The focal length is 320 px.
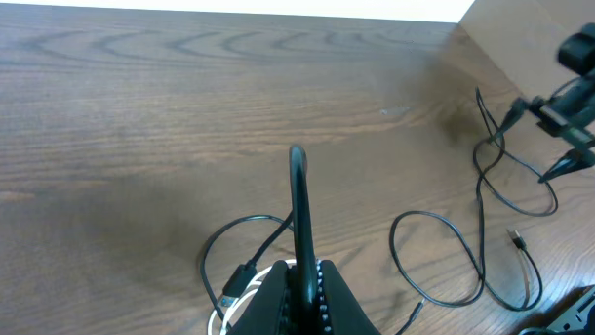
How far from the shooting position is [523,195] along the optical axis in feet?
2.042

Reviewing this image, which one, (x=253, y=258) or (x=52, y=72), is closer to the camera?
(x=253, y=258)

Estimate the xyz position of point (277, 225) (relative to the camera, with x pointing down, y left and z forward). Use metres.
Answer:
(0.077, 0.027, 0.427)

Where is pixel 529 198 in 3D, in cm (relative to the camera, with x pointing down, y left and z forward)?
(6.3, -46.8, 62.5)

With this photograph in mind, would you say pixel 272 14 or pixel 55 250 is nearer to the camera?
pixel 55 250

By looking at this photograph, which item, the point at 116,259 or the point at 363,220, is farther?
the point at 363,220

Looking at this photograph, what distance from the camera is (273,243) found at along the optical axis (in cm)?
41.1

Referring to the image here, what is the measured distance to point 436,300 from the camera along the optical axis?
1.435ft

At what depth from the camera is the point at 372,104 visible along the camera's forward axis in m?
0.629

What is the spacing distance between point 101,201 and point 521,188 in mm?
734

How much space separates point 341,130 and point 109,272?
399mm

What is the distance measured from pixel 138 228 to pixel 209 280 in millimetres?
104

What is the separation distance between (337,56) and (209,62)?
278 millimetres

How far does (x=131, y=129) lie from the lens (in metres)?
0.437

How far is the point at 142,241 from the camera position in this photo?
14.39 inches

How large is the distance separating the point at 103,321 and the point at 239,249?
0.153 meters

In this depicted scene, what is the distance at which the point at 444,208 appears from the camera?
0.538 meters

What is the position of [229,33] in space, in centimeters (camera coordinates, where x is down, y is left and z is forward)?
(-25.8, 13.1, 61.2)

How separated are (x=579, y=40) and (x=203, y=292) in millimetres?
636

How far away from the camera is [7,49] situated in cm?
44.6

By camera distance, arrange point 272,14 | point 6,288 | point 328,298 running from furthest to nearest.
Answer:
point 272,14 > point 6,288 > point 328,298

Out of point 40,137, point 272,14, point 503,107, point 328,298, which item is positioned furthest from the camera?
point 503,107

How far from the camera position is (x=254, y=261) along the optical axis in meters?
0.386
